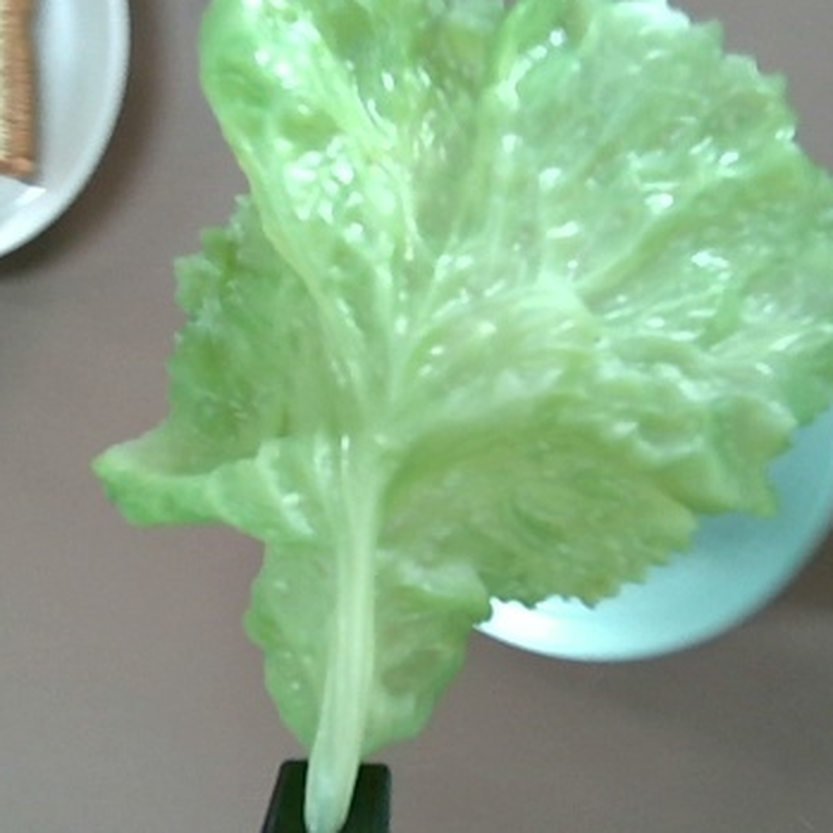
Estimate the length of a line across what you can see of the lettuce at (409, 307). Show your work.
Actual size ≈ 12.3 cm
Edge pixels: (129, 519), (740, 58)
Size in the image = sqrt((740 - 129)^2 + (519 - 58)^2) = 765 px
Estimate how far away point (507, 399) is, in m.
0.13
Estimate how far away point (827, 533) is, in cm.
40.6
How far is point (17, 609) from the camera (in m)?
0.47
